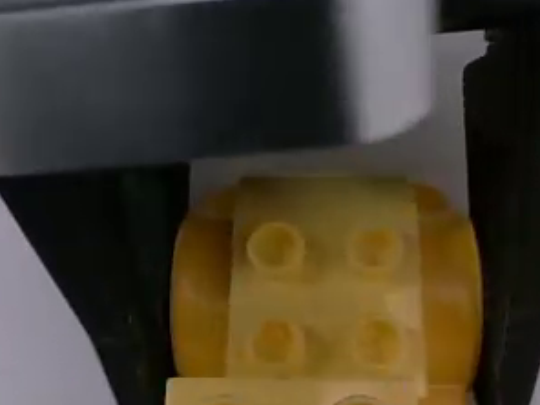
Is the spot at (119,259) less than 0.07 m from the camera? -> no
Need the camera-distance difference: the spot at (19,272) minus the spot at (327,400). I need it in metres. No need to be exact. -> around 0.08 m
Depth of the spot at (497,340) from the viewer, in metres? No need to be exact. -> around 0.12 m
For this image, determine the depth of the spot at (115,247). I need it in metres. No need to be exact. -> around 0.11 m
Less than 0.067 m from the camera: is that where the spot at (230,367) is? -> no
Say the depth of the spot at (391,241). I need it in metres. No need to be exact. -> around 0.10 m
